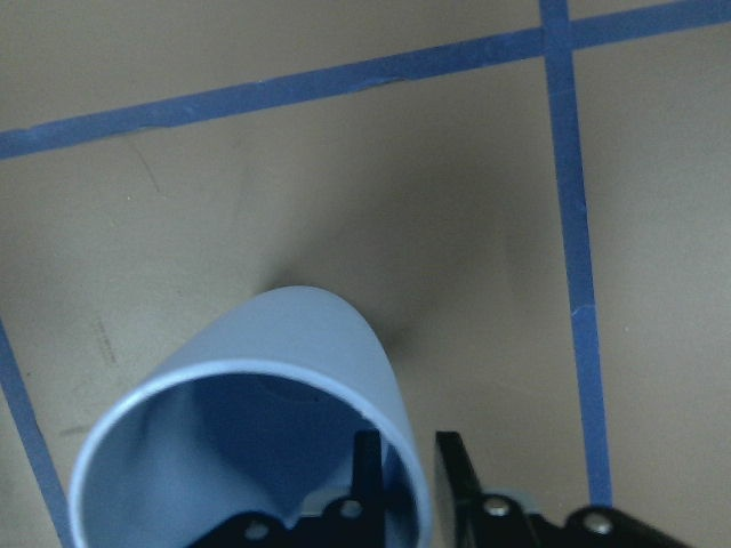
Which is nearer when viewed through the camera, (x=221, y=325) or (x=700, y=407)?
(x=221, y=325)

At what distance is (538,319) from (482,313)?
0.074ft

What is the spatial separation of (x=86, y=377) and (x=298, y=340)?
0.140 meters

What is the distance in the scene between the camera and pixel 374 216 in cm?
20.3

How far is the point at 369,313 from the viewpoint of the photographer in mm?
212

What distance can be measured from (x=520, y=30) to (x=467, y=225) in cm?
7.1

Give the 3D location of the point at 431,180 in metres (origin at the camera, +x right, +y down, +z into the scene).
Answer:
(0.024, -0.035, 0.200)

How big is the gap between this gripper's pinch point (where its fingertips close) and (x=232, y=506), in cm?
5.7

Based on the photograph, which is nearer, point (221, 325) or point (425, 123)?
point (221, 325)

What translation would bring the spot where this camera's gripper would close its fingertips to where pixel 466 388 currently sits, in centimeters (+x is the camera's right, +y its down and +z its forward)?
(2.9, -1.0, 6.0)

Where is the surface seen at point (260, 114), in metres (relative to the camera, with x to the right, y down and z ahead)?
(-0.039, -0.058, 0.195)

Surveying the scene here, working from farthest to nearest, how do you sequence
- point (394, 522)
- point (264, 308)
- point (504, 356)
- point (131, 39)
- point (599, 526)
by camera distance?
point (504, 356)
point (131, 39)
point (264, 308)
point (394, 522)
point (599, 526)

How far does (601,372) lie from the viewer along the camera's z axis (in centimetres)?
21.8

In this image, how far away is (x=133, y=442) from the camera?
0.137 m

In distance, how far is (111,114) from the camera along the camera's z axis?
0.195m

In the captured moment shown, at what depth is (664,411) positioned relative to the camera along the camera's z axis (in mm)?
222

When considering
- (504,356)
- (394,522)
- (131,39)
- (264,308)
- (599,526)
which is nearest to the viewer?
(599,526)

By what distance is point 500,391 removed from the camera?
220mm

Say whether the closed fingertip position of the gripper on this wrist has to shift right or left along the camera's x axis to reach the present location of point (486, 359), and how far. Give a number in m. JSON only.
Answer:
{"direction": "right", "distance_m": 0.036}

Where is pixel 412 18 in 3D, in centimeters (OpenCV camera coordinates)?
(1.6, -9.0, 18.7)

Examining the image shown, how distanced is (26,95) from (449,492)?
7.78 inches

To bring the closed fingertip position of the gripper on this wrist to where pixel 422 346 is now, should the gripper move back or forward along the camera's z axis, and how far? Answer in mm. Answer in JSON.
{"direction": "forward", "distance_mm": 56}

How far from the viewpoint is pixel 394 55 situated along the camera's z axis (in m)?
0.189

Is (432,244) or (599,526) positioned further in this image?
(432,244)

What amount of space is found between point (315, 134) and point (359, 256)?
0.160ft

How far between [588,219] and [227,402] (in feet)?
0.506

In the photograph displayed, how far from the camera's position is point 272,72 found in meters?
0.191
